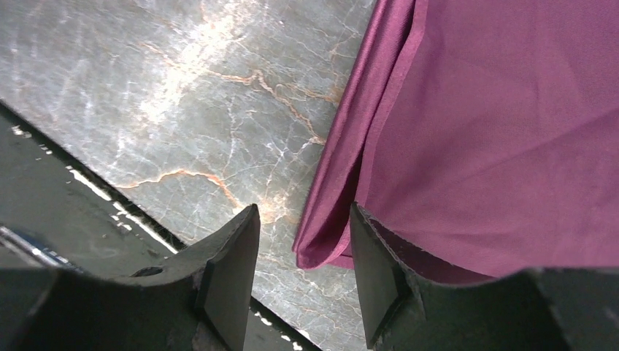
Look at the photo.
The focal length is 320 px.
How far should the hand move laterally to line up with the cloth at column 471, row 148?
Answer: 9.9 centimetres right
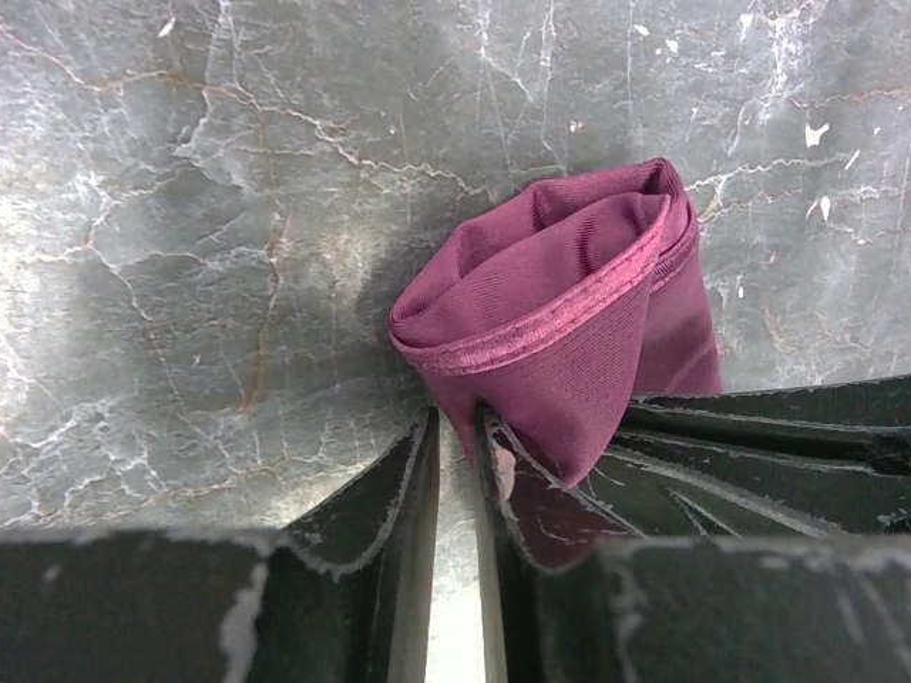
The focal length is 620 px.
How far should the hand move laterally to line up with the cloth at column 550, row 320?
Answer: 2.0 centimetres right
